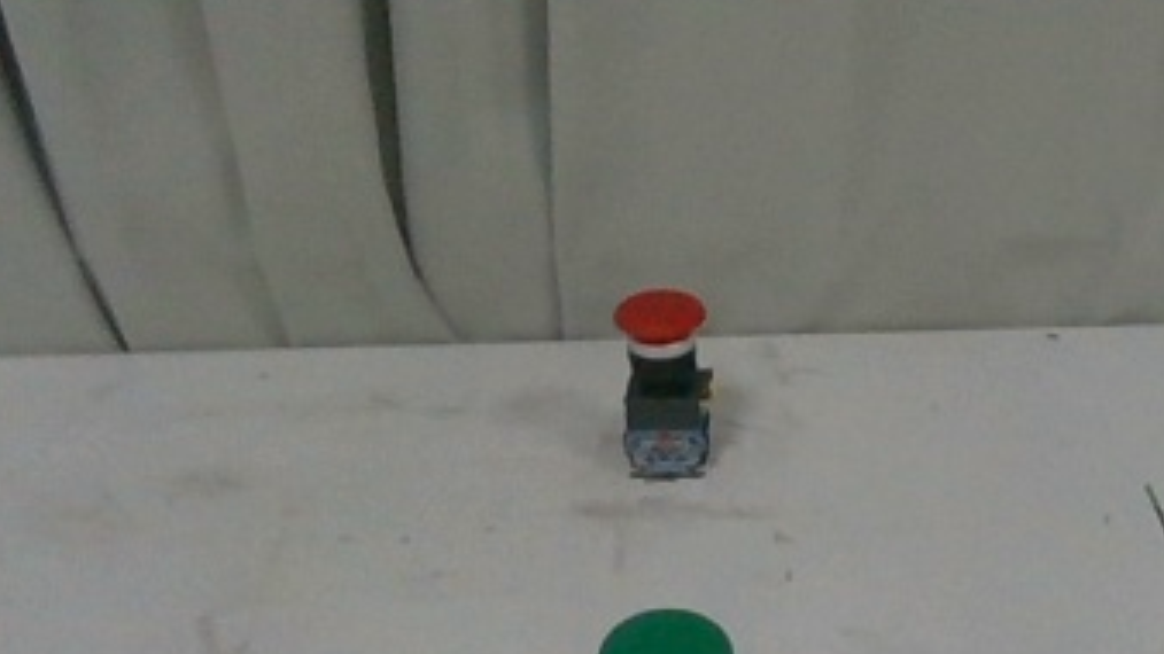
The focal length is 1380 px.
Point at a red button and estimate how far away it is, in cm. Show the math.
Location: (649, 318)
Opposite edges: (614, 318), (704, 318)
Size in pixels = 704 − 614 = 90 px
Actual size ≈ 3.7 cm
Depth = focal length × actual size / size in pixels = 1380 × 3.7 / 90 = 56.7 cm
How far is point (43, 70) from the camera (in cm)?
59.5
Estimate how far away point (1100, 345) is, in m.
0.688
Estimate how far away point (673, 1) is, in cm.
58.7
